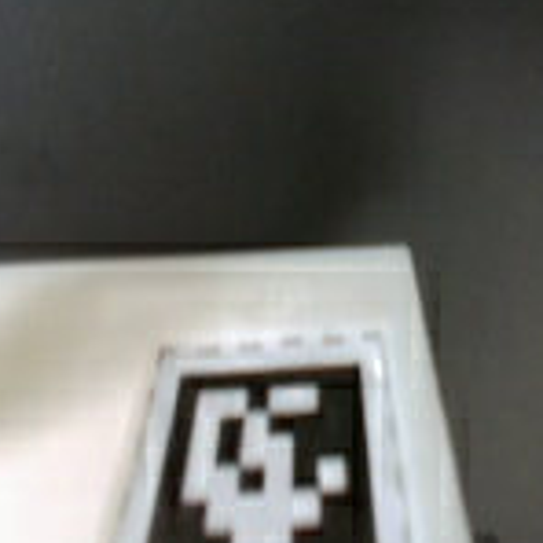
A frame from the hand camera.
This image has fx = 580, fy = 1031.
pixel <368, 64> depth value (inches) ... 4.1
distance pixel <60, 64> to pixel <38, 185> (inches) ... 0.6
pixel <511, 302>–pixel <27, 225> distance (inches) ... 3.8
